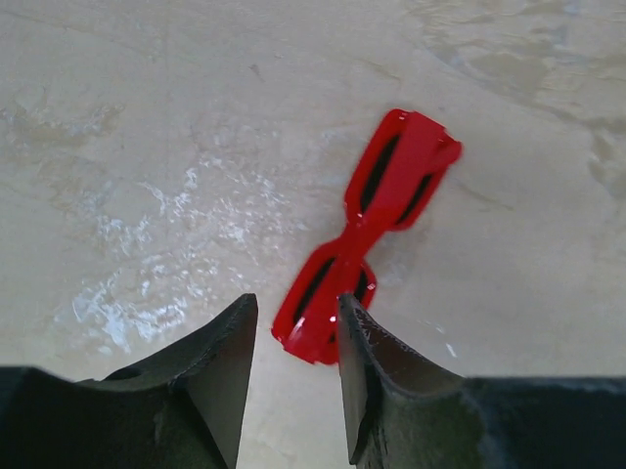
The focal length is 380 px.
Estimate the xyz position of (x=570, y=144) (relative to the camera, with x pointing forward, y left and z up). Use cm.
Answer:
(21.1, -14.2, 5.3)

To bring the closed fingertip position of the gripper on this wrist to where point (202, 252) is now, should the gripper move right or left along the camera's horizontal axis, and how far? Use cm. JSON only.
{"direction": "left", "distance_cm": 5.8}

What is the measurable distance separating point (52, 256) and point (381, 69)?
21.9 cm

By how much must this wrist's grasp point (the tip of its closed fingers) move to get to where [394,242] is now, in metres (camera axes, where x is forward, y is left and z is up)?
(0.070, -0.052, 0.022)

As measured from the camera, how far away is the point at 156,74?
21.3 centimetres

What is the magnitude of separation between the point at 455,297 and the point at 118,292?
197 mm

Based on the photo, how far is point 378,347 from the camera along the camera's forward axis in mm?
90

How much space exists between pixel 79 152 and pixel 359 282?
176 mm

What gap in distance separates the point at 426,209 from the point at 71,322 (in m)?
0.220

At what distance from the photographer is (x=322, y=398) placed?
22.7 centimetres

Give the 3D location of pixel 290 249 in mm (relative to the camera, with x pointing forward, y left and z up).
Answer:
(219, 15, -7)

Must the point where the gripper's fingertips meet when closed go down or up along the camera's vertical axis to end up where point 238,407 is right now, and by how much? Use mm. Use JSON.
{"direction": "down", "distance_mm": 24}

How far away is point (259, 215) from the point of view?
218 millimetres

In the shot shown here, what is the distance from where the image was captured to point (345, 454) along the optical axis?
0.754 ft

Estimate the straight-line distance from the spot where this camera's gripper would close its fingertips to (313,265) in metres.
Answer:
0.067

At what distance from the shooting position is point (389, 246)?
0.218 meters

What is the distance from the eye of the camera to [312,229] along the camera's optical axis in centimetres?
21.8

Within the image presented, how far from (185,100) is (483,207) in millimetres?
179

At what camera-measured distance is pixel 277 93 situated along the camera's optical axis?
21.2 centimetres

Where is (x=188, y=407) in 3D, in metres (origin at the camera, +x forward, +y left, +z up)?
(0.065, 0.022, -0.029)

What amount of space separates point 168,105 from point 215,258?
91mm

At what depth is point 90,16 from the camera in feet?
0.691
